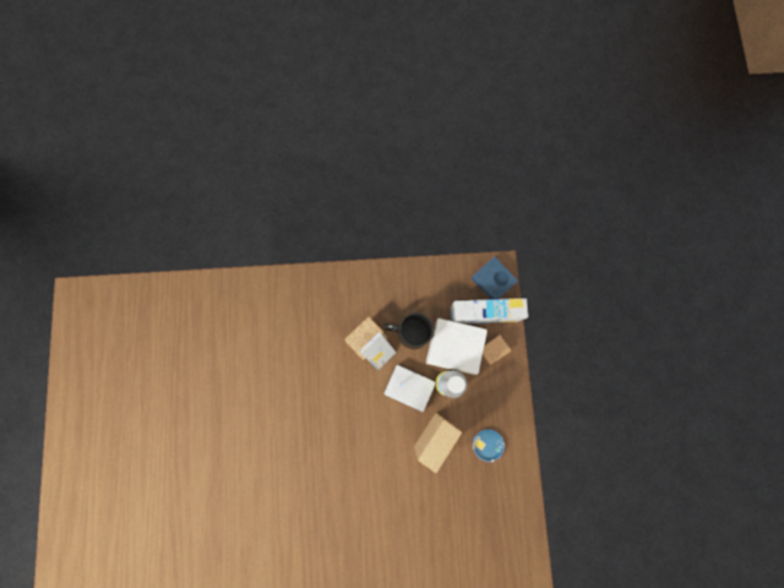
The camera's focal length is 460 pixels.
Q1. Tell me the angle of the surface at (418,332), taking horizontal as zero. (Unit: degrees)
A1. Approximately 0 deg

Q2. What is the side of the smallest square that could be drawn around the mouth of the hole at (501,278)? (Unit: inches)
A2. Approximately 1.3 inches

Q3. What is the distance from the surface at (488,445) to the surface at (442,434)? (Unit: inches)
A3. Approximately 7.7 inches

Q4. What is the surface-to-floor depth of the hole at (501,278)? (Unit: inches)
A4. Approximately 0.5 inches

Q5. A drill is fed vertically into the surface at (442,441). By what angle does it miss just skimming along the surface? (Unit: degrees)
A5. Approximately 90 deg

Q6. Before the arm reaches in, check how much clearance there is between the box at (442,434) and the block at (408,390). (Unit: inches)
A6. Approximately 1.0 inches

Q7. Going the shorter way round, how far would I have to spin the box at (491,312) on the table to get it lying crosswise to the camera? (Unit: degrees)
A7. Approximately 2 deg

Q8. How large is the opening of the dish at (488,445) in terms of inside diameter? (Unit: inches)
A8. Approximately 2.4 inches

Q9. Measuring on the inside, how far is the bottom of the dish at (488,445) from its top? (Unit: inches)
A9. Approximately 0.3 inches

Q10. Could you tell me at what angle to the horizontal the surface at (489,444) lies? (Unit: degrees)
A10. Approximately 0 deg

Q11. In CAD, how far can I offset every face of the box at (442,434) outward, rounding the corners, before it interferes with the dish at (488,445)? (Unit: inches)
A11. Approximately 2.2 inches

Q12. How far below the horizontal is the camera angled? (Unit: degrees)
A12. Approximately 80 deg

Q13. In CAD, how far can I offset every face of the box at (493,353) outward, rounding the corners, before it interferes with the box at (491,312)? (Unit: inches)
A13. Approximately 1.2 inches

